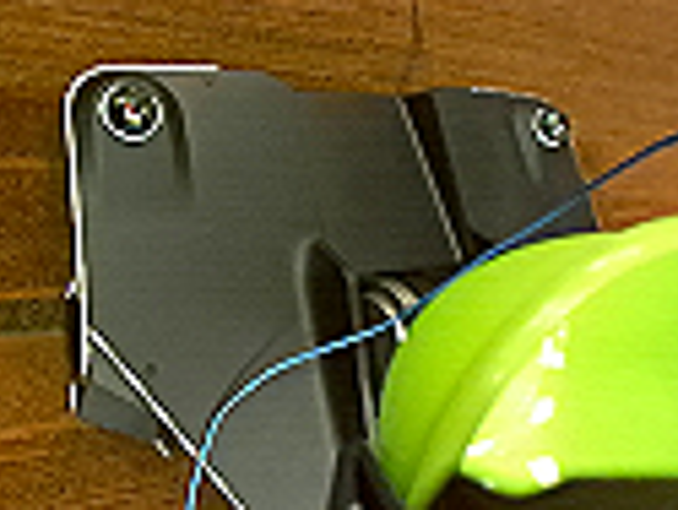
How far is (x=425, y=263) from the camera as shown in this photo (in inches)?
22.73

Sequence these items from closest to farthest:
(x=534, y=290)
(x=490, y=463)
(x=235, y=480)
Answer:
(x=534, y=290), (x=490, y=463), (x=235, y=480)

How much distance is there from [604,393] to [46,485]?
632 millimetres

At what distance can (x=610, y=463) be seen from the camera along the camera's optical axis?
154 mm

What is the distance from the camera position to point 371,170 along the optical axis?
0.591 m

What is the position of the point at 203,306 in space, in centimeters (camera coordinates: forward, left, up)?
(42.0, 11.8, -4.5)

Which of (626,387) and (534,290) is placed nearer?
(534,290)

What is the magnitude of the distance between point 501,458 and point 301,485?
0.302m

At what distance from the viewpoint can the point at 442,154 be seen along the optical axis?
2.007ft

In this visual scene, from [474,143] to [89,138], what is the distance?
0.443 meters

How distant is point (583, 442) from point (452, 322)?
6.7 centimetres

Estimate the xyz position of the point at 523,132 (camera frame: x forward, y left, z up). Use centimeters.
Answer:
(67.4, -24.2, 16.2)

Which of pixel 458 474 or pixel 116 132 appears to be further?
pixel 116 132

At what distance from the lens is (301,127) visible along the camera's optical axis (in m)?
0.515

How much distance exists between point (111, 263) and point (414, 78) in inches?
20.10

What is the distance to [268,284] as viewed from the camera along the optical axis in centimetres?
44.7

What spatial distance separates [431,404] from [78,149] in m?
0.405

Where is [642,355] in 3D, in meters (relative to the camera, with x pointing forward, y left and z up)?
(0.154, -0.090, -0.030)

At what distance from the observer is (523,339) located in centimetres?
10.7

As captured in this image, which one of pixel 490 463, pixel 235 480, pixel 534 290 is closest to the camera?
pixel 534 290

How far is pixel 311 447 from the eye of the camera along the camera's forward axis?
42.4 centimetres

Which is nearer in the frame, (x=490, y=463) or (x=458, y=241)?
(x=490, y=463)

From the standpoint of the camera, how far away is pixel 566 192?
68.0cm
